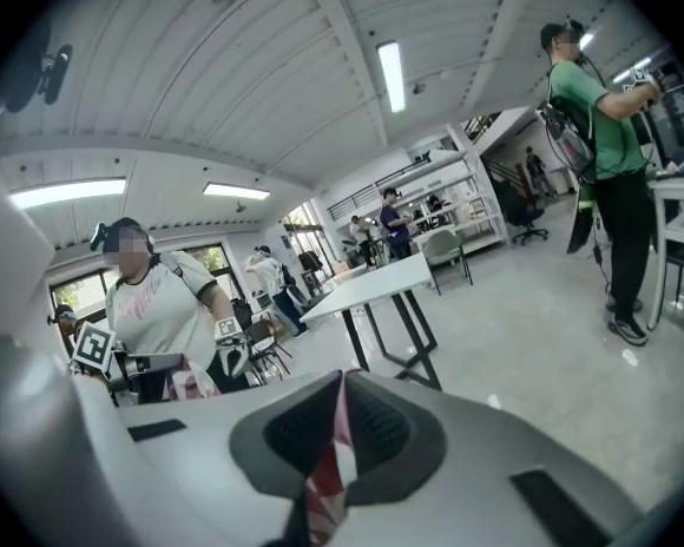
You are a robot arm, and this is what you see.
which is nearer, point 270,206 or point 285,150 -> point 285,150
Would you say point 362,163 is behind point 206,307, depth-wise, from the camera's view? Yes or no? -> yes
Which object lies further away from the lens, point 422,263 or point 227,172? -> point 227,172
